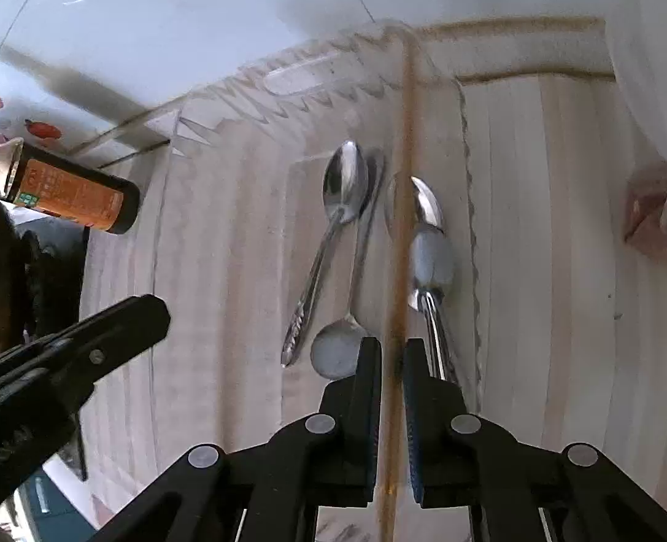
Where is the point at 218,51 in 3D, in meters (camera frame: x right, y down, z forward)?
(-0.088, -0.153, 0.231)

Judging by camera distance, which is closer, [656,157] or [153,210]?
[656,157]

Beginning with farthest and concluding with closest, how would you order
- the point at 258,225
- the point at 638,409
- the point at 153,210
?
the point at 153,210
the point at 258,225
the point at 638,409

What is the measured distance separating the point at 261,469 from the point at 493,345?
0.538 feet

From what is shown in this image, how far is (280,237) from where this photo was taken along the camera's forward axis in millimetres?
273

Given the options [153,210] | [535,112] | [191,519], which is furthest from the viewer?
[153,210]

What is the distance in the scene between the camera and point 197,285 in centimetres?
30.8

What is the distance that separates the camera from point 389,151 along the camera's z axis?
23.4cm

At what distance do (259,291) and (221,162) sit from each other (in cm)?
12.6

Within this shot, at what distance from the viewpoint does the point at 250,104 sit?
0.282 meters

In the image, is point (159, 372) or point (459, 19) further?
point (159, 372)

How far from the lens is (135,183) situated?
387 mm

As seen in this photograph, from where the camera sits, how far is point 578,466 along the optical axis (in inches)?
2.23

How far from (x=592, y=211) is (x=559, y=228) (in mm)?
23

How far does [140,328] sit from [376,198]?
0.160m

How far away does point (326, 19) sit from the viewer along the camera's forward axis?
0.191 m

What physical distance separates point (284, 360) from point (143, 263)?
0.649 ft

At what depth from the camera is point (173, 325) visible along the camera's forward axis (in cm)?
31.8

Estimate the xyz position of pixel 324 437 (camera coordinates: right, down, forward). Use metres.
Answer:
(-0.003, 0.037, 0.079)

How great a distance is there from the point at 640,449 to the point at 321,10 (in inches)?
12.46

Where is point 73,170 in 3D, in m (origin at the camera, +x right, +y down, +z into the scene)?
(-0.265, -0.093, 0.305)

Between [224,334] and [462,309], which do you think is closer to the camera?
[462,309]

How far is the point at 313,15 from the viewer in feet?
0.616
